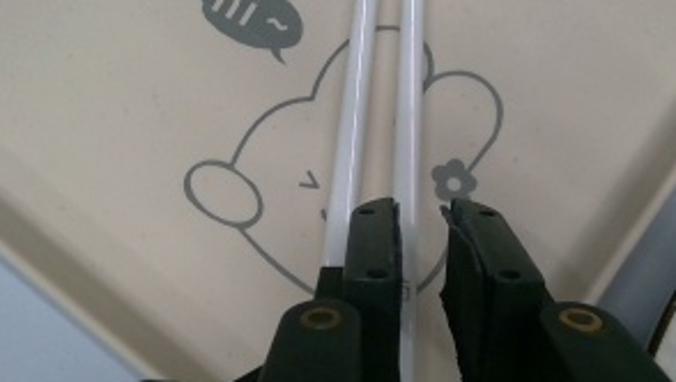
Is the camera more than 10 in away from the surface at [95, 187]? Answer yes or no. No.
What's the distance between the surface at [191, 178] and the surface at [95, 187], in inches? 1.0 in.
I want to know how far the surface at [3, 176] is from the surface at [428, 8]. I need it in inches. 4.7 in.
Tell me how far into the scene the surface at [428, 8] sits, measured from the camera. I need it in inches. 5.3 in.
